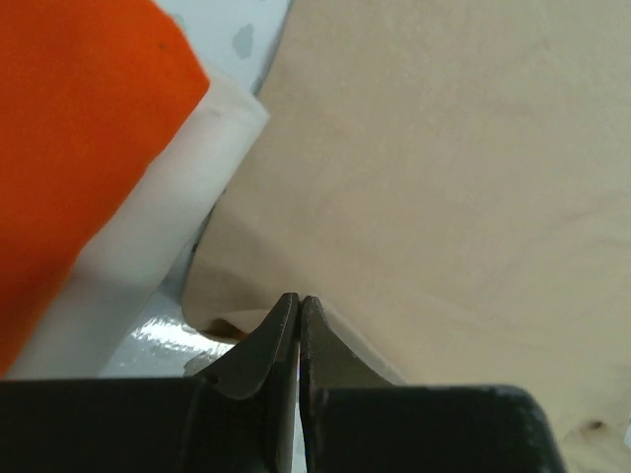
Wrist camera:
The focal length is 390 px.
- nearer of the surface at 181,225 and the surface at 69,74: surface at 69,74
- the surface at 326,259 depth (from camera) (meters): 0.224
- distance camera to the surface at 522,257 (meters): 0.334
- distance the surface at 69,74 to the surface at 181,225 (meters): 0.059
- further back: the surface at 252,57 or the surface at 267,323: surface at 252,57
- distance camera to the surface at 43,321 (meters): 0.110
- Distance (the surface at 267,323, the surface at 43,321) (meters): 0.065
